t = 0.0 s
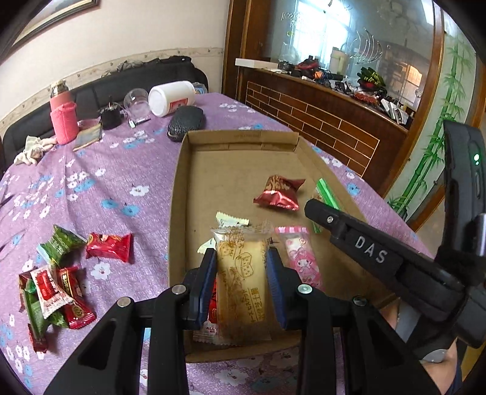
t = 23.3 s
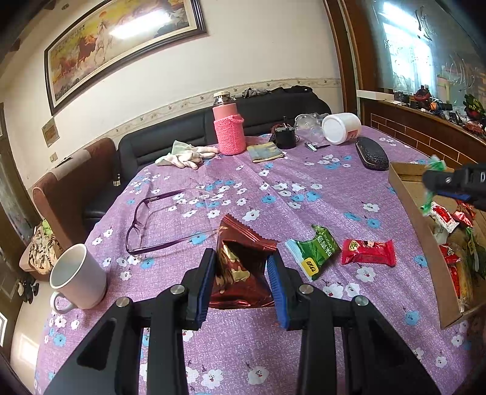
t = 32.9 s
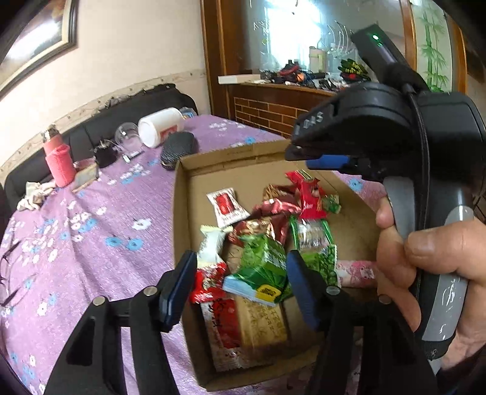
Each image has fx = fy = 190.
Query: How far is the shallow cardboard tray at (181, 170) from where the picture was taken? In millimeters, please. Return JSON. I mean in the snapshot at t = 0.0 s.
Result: {"value_mm": 231}
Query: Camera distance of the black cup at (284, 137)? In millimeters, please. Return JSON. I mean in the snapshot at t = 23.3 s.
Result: {"value_mm": 486}
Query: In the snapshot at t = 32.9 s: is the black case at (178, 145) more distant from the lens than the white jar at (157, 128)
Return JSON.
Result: {"value": false}
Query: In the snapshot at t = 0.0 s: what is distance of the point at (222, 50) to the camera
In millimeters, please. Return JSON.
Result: {"value_mm": 1350}
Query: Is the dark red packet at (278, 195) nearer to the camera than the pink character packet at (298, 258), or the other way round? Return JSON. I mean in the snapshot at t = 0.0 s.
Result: {"value": "pink character packet"}
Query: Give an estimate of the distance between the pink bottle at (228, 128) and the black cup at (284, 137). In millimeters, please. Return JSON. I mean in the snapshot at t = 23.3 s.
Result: {"value_mm": 156}
